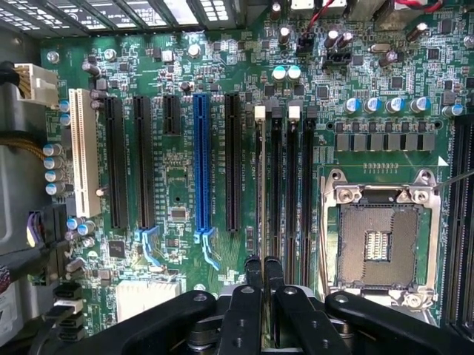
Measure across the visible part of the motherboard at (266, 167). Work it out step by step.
Physical span: about 27.2 cm
Endpoints: (47, 174), (453, 162)
Span in the image = sqrt((453 - 47)^2 + (174 - 162)^2) = 406 px
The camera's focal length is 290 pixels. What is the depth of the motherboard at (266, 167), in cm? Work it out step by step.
Depth = focal length * physical span / span in the image = 290 * 27.2 / 406 = 19.4 cm
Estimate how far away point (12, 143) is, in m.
0.186
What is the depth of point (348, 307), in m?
0.100
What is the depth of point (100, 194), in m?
0.198
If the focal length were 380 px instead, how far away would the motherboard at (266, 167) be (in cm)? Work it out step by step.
Depth = focal length * physical span / span in the image = 380 * 27.2 / 406 = 25.5 cm
